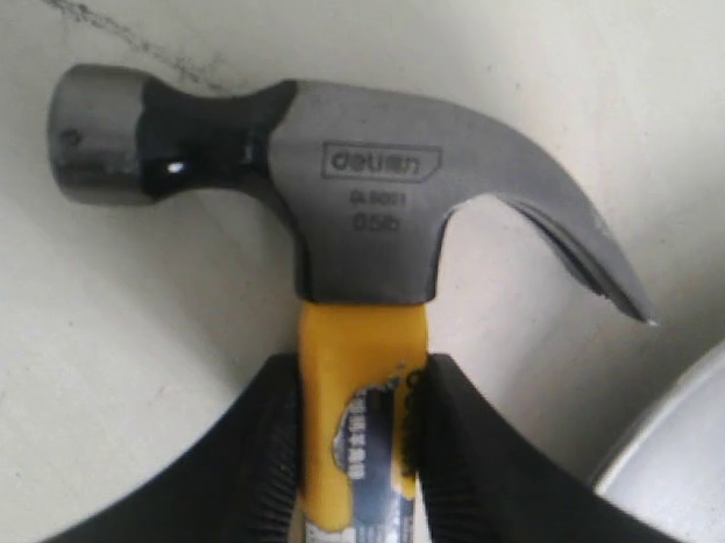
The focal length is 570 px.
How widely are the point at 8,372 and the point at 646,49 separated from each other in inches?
5.51

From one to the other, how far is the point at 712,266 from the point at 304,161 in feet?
0.321

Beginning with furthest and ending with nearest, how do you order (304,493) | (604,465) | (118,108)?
1. (604,465)
2. (304,493)
3. (118,108)

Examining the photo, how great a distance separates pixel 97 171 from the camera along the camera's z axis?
0.083 meters

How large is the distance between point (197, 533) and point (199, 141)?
0.053m

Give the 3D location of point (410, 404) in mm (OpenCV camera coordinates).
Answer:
(8, 23, 103)

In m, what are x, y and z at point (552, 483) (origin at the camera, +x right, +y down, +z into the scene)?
(0.024, 0.027, 0.075)

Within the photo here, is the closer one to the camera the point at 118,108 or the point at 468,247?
the point at 118,108

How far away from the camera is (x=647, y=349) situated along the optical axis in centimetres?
13.2

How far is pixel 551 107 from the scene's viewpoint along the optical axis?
114mm

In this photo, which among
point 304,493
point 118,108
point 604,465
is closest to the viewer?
point 118,108

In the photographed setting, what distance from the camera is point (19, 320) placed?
10.9cm

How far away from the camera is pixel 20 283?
4.24 inches

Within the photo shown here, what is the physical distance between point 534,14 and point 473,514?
89mm

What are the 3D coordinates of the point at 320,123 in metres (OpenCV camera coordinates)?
(-0.006, -0.023, 0.087)

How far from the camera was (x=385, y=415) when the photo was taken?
102mm

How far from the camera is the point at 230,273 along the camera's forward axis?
4.45 inches

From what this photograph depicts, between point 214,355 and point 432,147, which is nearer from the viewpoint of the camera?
point 432,147

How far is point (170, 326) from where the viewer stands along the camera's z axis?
114 mm

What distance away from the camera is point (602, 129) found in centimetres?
11.7

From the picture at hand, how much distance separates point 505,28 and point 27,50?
8.6 cm

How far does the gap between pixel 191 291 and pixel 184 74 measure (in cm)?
4.1

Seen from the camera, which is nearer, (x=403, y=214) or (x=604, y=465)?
(x=403, y=214)
